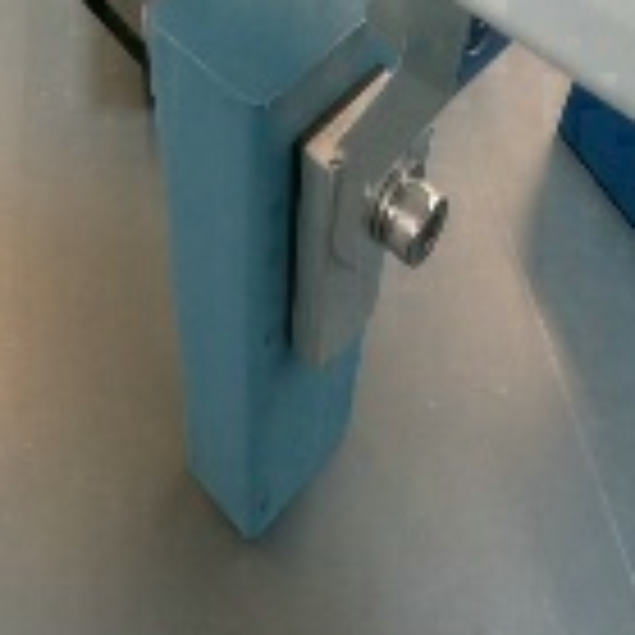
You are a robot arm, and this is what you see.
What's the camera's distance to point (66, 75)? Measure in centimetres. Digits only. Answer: 26.2
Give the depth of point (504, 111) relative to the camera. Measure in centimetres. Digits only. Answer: 26.9
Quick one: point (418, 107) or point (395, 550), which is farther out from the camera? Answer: point (395, 550)
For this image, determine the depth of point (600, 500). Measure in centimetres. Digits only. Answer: 19.3
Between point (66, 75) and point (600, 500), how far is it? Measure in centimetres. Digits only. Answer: 20.9
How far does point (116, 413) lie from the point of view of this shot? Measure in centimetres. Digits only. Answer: 19.2
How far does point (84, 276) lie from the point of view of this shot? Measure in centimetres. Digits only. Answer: 21.5
